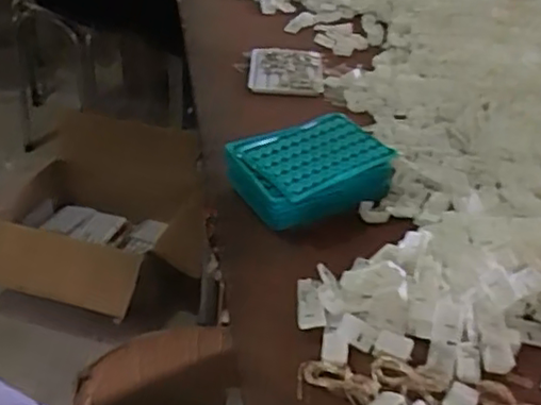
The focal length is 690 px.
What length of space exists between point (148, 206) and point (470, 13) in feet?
3.680

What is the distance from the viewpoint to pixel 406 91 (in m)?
0.840

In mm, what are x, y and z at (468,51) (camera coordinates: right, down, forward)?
(250, -191, 859)

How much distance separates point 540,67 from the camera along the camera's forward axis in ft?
2.539

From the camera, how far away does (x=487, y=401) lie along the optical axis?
47.1 cm

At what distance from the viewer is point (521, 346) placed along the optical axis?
0.515 m

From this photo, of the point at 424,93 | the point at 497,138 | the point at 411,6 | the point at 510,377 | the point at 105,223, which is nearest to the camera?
the point at 510,377

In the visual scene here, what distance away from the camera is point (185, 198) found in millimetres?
1785

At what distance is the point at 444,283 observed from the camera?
533 mm

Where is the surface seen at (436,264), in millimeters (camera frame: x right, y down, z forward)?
(130, 48, 541)

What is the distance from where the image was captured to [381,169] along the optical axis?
0.652m

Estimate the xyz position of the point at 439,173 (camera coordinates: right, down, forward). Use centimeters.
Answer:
(17.6, -3.0, 71.7)

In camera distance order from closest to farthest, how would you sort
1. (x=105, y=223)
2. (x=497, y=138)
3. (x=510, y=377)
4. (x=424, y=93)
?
(x=510, y=377), (x=497, y=138), (x=424, y=93), (x=105, y=223)

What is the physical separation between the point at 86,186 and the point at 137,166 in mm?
226

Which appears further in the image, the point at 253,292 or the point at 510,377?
the point at 253,292

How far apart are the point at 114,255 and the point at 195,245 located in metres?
0.404

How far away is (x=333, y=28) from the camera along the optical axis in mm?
1082

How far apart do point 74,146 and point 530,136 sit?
1478mm

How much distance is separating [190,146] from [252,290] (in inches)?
45.77

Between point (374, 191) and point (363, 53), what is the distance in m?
0.391

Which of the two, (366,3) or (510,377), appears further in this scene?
(366,3)

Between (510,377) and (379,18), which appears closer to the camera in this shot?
(510,377)

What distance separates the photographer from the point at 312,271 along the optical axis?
22.35 inches
